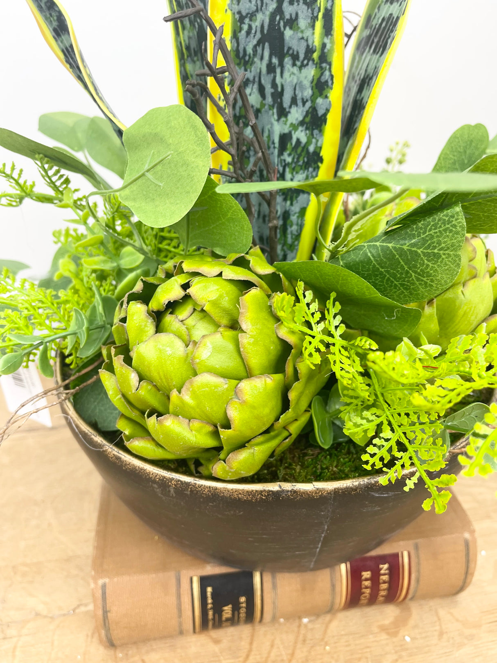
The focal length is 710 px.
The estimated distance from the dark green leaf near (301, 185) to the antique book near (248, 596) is 30 cm.
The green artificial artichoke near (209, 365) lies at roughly 36 cm from the camera.
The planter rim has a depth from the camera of 38 cm.
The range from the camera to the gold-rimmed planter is 38 cm.
